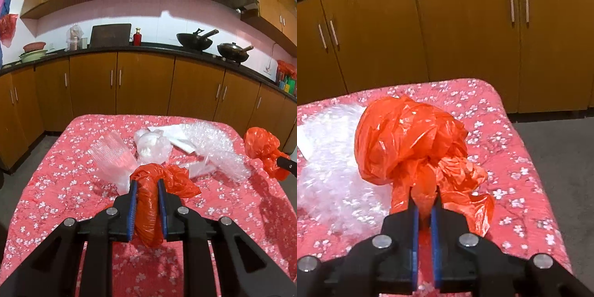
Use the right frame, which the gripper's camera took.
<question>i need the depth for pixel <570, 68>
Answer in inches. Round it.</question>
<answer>36 inches</answer>
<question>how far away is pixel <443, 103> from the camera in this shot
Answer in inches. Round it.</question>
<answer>14 inches</answer>
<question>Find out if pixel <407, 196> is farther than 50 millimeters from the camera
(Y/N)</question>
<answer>Y</answer>
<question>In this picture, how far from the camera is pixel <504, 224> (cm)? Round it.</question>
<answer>19 centimeters</answer>
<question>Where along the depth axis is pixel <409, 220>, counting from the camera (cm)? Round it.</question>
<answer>9 centimeters</answer>
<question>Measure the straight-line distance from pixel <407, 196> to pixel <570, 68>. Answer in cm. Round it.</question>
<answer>105 centimeters</answer>
